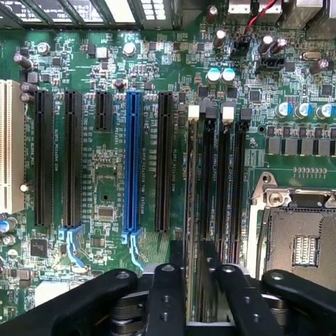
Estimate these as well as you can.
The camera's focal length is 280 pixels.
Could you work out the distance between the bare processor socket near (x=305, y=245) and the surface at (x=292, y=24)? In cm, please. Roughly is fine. About 14 cm.
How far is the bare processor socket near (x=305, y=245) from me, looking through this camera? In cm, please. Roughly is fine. About 18 cm.
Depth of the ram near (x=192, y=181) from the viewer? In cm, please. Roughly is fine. About 18 cm.
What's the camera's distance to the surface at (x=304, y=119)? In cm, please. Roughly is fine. About 18 cm.
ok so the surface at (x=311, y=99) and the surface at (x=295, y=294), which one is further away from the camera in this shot The surface at (x=311, y=99).
